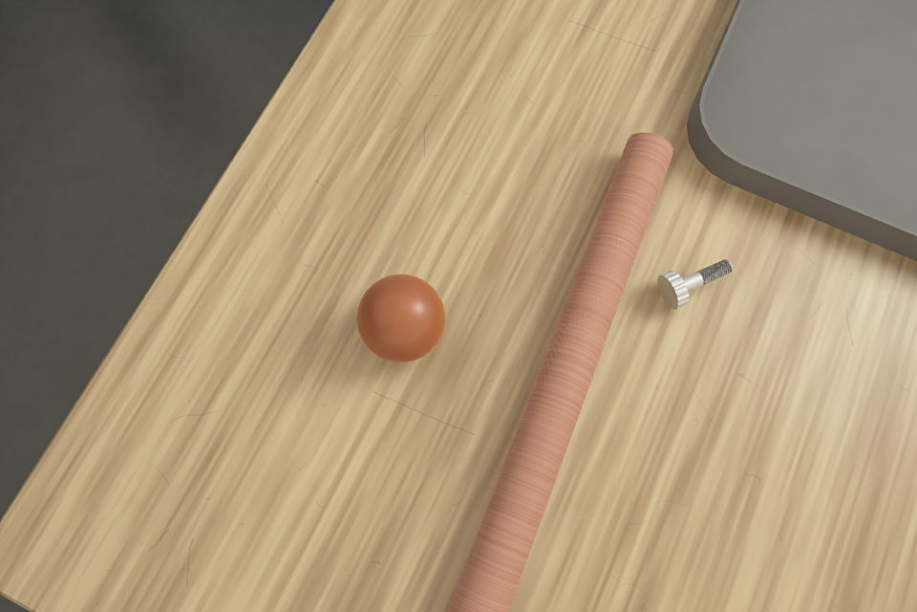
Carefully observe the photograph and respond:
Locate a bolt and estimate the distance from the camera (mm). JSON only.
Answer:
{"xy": [680, 286], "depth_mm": 339}

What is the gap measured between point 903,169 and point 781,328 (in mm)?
118

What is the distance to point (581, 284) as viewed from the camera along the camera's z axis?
33.6 cm

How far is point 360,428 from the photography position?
337 mm

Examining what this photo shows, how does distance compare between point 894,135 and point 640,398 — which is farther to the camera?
point 894,135

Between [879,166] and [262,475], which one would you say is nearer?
[262,475]

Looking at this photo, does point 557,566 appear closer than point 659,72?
Yes

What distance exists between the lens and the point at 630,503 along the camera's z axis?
32.8cm

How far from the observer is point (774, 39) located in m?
0.398

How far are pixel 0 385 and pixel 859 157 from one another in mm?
1308

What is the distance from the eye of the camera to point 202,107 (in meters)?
1.332

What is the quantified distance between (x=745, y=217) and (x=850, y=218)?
0.167 ft

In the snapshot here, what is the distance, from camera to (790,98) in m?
0.387

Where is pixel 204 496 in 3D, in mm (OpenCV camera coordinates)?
(-122, 91, 328)

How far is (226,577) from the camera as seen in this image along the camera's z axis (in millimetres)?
318

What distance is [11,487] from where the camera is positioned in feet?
3.713

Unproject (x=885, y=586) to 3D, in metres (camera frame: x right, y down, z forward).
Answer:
(0.199, 0.131, 0.319)

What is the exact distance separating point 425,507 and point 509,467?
0.156ft
